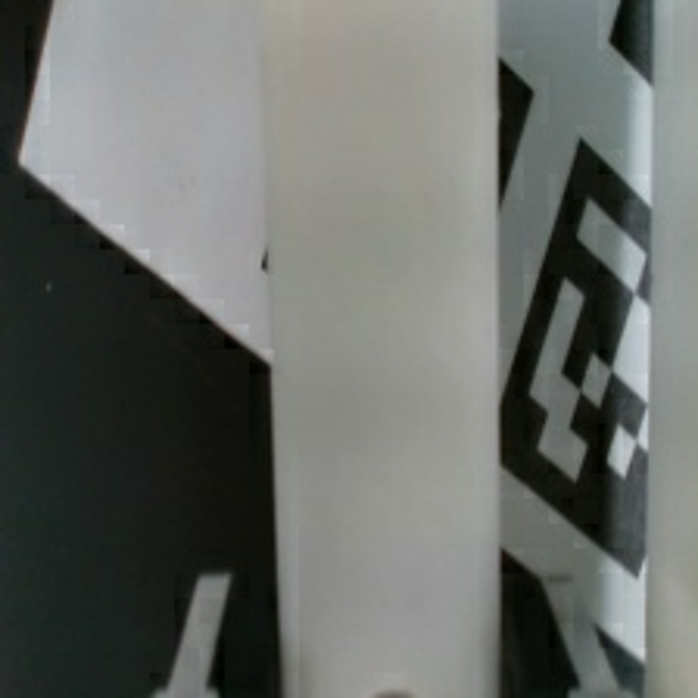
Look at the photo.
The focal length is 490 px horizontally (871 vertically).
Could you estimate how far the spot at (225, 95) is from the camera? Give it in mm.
around 110 mm
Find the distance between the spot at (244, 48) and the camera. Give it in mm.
around 110 mm
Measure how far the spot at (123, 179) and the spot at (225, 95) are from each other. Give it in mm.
around 25 mm
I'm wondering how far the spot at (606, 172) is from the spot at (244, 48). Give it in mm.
around 88 mm
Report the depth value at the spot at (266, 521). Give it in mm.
around 122 mm
